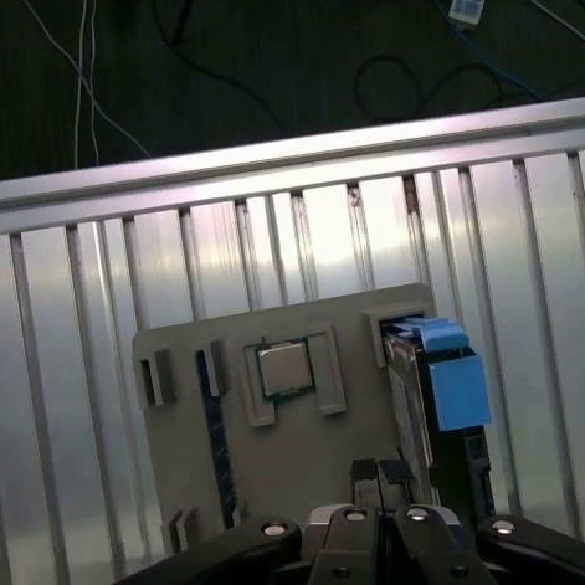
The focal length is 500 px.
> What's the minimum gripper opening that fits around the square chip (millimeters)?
31
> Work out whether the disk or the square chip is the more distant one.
square chip
